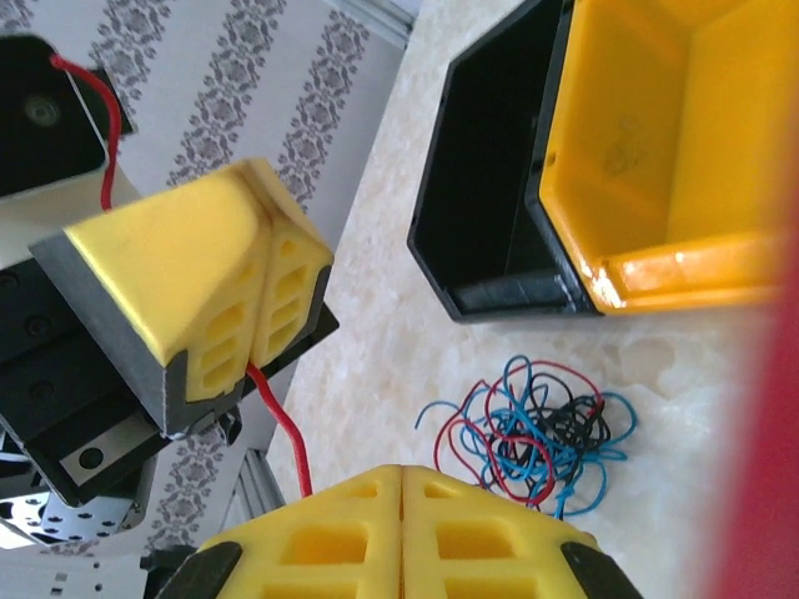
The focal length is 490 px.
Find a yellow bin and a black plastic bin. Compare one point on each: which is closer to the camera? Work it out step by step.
Yellow bin: pixel (669, 156), depth ≈ 24.8 cm
Black plastic bin: pixel (487, 248), depth ≈ 34.8 cm
Compare the depths: 24.8 < 34.8
Answer: yellow bin
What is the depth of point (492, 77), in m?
0.338
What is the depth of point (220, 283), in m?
0.097
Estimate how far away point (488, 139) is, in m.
0.351
